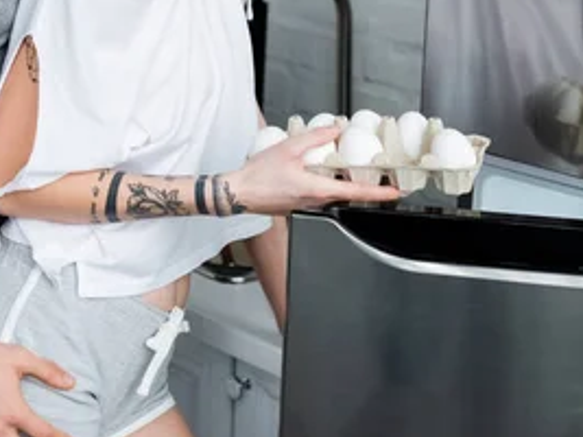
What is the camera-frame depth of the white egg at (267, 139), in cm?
138.6
